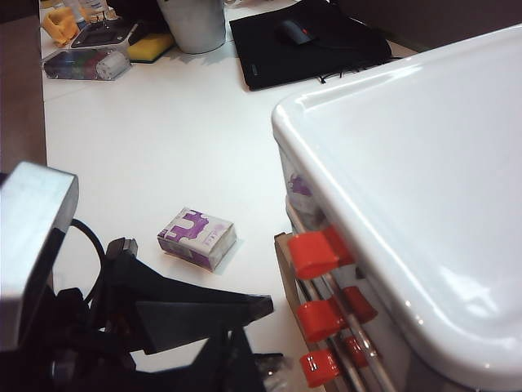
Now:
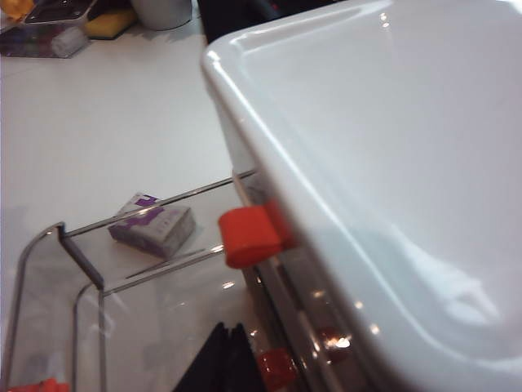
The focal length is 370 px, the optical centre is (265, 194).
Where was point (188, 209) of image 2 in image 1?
[232, 224]
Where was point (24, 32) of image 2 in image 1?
[70, 56]
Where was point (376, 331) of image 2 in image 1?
[421, 321]
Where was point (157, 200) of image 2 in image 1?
[202, 215]
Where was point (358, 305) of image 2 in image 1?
[407, 303]
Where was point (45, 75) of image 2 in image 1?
[92, 97]
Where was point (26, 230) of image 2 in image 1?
[84, 241]
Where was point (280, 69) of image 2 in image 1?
[336, 124]
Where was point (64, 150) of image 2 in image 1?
[113, 167]
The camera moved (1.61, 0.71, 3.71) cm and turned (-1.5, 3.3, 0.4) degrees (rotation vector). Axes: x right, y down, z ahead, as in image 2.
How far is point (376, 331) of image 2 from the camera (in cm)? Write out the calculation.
In image 1: (421, 321)
Lens distortion: small
Corrected for the turn = (421, 321) rotated by (1.5, -3.3, -0.4) degrees = (396, 307)
Shift in y = 307 - 331 = -24 px
Pixels from centre = 307 - 194 = 113 px
Depth = (focal length · move down - pixels from centre · move ahead) / shift = (370 · 0.71 - 113 · 3.71) / (-24) = (262.7 - 419.23) / (-24) = -156.53 / (-24) = 6.5 cm
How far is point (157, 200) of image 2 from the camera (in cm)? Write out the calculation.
In image 1: (202, 215)
Lens distortion: small
Corrected for the turn = (202, 215) rotated by (1.5, -3.3, -0.4) degrees = (180, 206)
Shift in x = 180 - 157 = 23 px
Pixels from centre = 180 - 265 = -85 px
Depth = (focal length · move right - pixels from centre · move ahead) / shift = (370 · 1.61 - (-85) · 3.71) / 23 = (595.7 - (-315.35)) / 23 = 911.05 / 23 = 39.6 cm
